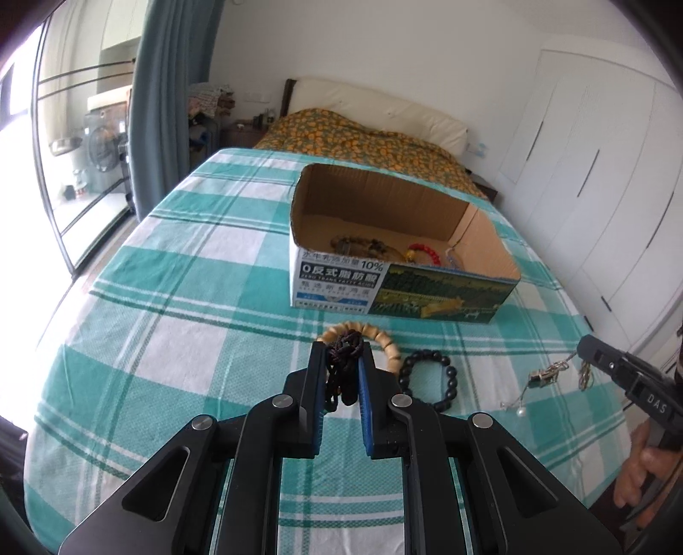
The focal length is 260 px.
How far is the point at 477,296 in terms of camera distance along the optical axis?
0.28 meters

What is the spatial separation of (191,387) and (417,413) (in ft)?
0.65

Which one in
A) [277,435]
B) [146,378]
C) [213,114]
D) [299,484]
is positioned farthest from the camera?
[213,114]

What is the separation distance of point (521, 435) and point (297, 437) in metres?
0.29

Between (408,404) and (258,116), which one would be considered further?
(258,116)

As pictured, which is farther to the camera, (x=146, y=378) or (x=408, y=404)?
(x=146, y=378)

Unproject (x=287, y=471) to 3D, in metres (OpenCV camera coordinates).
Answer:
(-0.039, 0.142, 0.160)

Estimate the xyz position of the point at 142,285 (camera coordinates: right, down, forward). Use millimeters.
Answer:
(-230, 3, 246)

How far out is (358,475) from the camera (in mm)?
167

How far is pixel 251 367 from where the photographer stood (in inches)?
8.59

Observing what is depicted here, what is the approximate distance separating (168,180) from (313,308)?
1.71m

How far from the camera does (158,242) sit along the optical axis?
0.990 feet

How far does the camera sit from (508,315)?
353 mm

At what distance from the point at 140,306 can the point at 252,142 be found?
223.0 centimetres

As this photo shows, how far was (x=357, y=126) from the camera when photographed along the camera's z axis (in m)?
1.87

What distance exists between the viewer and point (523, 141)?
1.93 m

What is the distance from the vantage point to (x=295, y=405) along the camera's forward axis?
73mm
